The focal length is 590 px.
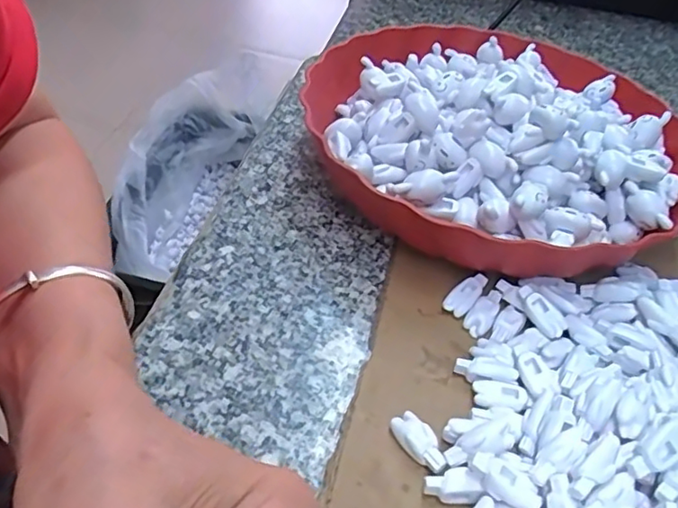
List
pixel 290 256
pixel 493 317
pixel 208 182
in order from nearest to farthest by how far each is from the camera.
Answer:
pixel 493 317
pixel 290 256
pixel 208 182

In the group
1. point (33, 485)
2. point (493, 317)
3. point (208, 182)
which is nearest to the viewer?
point (33, 485)

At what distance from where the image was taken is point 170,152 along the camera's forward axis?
1.298 meters

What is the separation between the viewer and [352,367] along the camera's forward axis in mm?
278

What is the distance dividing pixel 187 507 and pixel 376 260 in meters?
0.191

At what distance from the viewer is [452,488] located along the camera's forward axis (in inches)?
9.07

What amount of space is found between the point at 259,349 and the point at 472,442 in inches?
4.16

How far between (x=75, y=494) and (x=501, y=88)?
289 mm

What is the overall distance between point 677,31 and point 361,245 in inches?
23.09

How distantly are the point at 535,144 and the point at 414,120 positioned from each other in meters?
0.066

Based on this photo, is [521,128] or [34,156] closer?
[34,156]

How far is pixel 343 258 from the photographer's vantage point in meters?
0.329

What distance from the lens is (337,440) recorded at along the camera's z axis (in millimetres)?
253

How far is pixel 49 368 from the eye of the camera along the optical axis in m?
0.194

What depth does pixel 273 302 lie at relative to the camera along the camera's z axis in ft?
0.986

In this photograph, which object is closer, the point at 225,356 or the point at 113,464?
the point at 113,464

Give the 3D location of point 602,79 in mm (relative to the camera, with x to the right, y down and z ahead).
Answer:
(190, -126, 420)

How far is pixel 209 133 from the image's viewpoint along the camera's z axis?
4.349 ft

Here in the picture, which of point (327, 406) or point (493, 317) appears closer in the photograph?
point (327, 406)

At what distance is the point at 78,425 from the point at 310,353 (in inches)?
5.06

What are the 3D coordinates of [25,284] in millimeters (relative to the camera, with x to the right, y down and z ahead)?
(-119, 12, 226)

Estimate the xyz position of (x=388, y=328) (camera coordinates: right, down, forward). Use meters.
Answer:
(0.025, 0.037, 0.296)

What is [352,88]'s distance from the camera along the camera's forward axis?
397 millimetres
